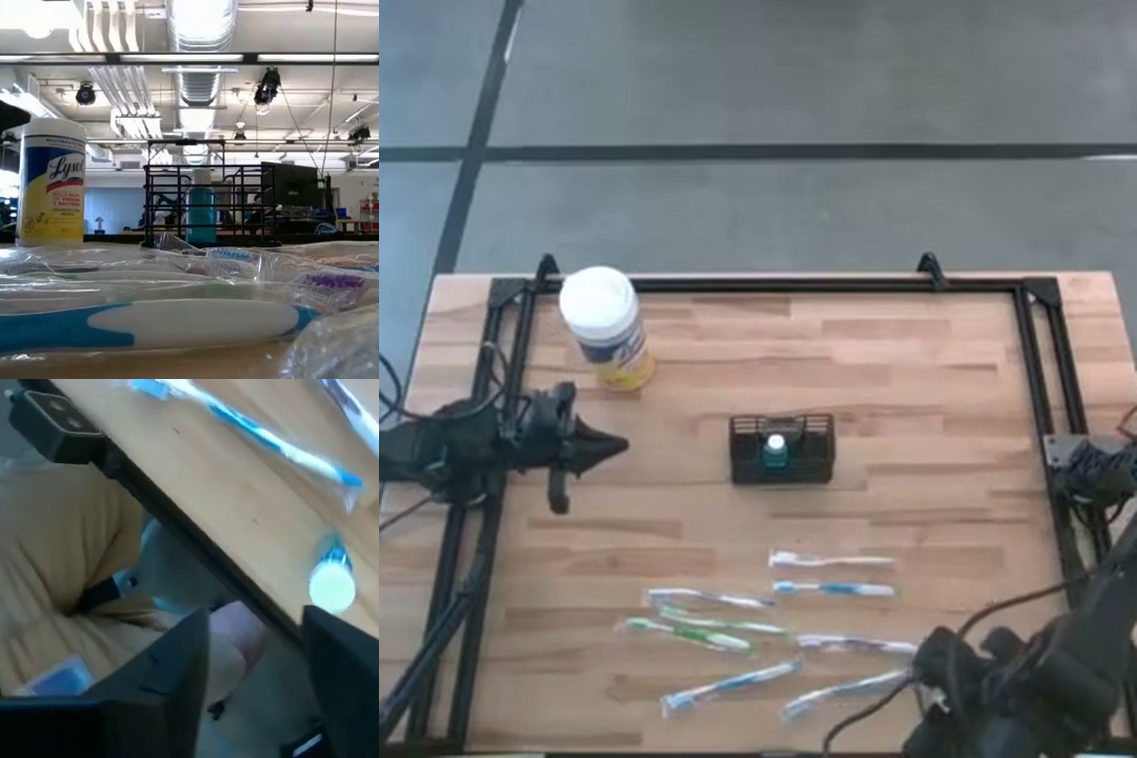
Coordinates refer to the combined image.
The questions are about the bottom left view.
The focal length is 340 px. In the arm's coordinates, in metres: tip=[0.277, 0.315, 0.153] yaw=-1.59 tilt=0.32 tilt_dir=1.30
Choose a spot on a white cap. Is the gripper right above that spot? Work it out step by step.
White cap: pixel (332, 579)
Where the gripper would land: (310, 532)
Error right in the picture: about 0.019 m
Error up in the picture: about -0.012 m
Picture right, in the arm's axes = (cos(yaw), sin(yaw)) = (cos(-1.59), sin(-1.59)) = (-0.019, -1.000)
Picture up, in the arm's axes = (-sin(yaw), cos(yaw)) = (1.000, -0.019)
Move = error right * picture right + error up * picture up = 0.019 * (-0.019, -1.000) + (-0.012) * (1.000, -0.019) = (-0.012, -0.019) m
Goal = tip + move = (0.277, 0.315) + (-0.012, -0.019) = (0.265, 0.296) m
Distance to move = sqrt((-0.012)^2 + (-0.019)^2) = 0.022 m
Lined up (within 0.02 m)? 0.022 >= 0.02, so no
